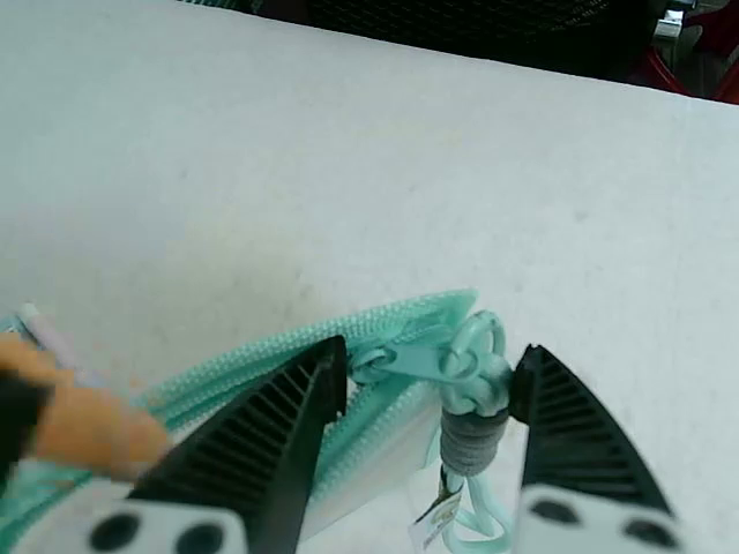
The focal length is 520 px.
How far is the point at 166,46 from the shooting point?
380 millimetres

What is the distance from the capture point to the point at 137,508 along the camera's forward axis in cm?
7.7

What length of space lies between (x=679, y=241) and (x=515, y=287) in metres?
0.111

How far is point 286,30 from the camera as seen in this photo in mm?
384

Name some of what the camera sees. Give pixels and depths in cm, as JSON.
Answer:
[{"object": "limp pouch", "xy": [400, 321], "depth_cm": 15.1}]

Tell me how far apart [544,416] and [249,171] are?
0.944ft

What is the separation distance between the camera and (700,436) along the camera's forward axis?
0.295 meters

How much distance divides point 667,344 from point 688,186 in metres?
0.110

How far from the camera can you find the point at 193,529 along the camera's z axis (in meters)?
0.074

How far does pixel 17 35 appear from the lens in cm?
38.5

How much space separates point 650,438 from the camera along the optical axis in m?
0.294

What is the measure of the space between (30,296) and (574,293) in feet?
1.096

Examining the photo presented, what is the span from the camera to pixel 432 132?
357mm

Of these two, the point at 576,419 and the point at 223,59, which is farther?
the point at 223,59

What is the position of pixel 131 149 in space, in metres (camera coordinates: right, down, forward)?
(-0.168, -0.086, 0.352)

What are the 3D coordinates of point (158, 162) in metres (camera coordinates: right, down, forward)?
(-0.149, -0.077, 0.349)

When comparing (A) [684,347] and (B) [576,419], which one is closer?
(B) [576,419]
